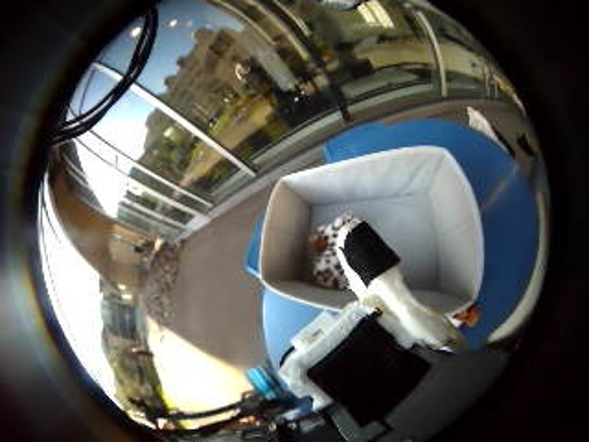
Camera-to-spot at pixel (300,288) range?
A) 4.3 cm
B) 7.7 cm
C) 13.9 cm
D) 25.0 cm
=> D)
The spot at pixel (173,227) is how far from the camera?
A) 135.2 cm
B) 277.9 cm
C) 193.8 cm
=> B)
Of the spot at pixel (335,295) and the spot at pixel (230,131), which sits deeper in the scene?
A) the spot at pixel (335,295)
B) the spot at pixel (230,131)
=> B)
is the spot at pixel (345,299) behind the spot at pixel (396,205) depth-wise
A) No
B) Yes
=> A)
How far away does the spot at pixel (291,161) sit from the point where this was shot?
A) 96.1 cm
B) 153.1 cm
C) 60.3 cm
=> B)
